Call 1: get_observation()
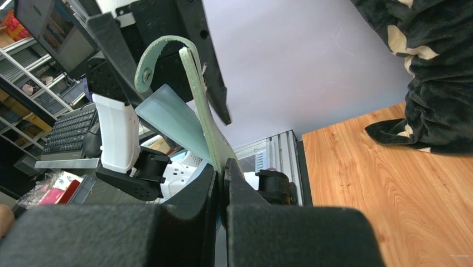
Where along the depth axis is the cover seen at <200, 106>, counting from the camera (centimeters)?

12.2 centimetres.

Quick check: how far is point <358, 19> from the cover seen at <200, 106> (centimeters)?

57.6 centimetres.

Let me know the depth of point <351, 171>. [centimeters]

56.9 centimetres.

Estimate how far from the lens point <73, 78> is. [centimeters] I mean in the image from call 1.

70.4 centimetres.

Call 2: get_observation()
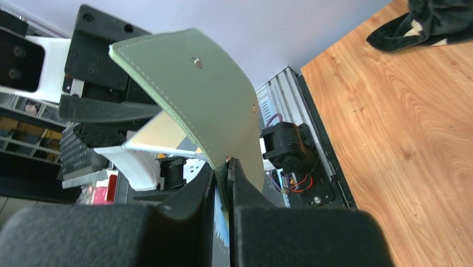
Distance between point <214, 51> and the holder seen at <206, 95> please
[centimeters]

4.4 centimetres.

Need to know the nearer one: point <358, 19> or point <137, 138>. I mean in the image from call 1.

Point <137, 138>.

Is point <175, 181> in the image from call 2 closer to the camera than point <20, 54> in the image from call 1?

Yes.

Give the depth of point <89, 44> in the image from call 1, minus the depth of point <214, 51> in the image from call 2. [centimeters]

32.7 centimetres.

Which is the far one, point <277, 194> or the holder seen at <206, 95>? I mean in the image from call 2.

Point <277, 194>.

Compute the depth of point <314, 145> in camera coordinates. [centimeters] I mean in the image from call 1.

68.5 centimetres.

